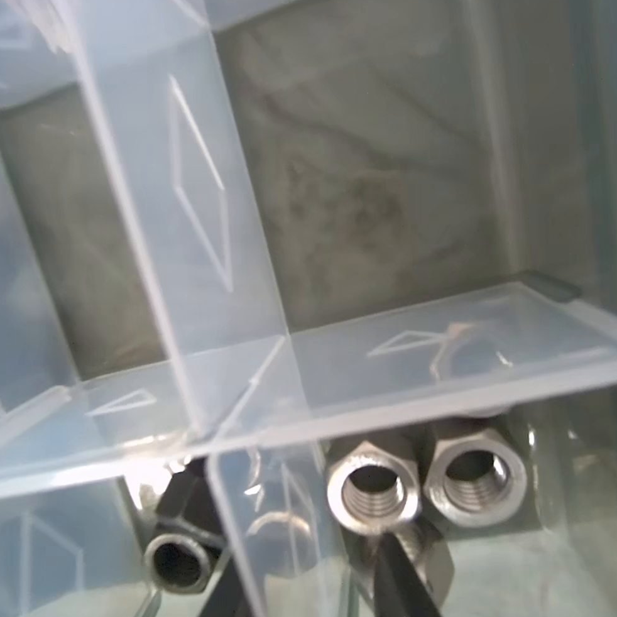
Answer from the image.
<question>Is `depth(the black nut at x=181, y=557) - depth(the pale divider at x=239, y=529)` negative or positive?</question>
<answer>Positive</answer>
<question>A shout from the camera bounces off each object. Which of the pale divider at x=239, y=529 or the black nut at x=181, y=557 sends its echo back slower?</question>
<answer>The black nut</answer>
